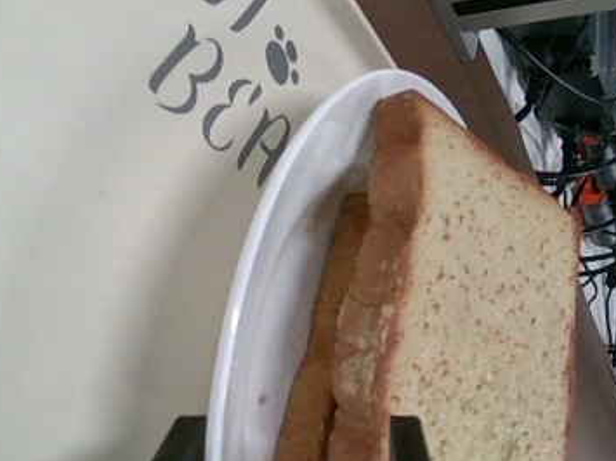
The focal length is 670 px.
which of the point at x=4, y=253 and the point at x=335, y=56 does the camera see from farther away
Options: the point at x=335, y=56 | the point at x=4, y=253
the point at x=335, y=56

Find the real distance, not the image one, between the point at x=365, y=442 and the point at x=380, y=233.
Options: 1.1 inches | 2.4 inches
2.4 inches

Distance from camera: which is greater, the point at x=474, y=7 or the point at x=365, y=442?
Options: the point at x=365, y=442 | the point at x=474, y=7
the point at x=474, y=7

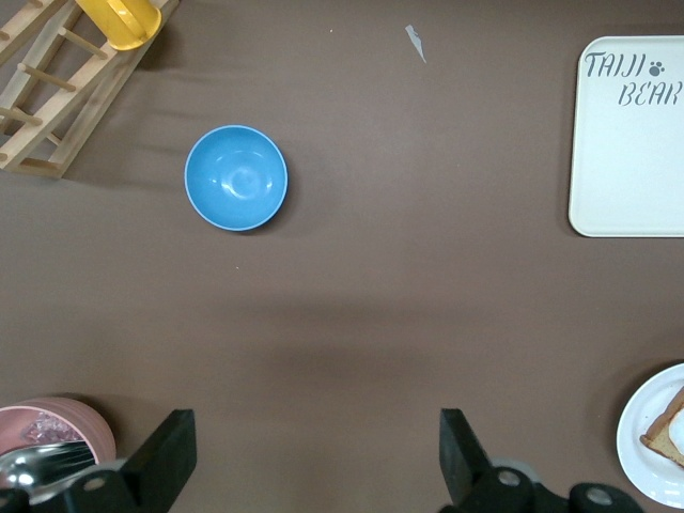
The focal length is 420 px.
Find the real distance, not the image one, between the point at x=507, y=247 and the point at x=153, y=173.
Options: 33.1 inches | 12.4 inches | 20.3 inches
20.3 inches

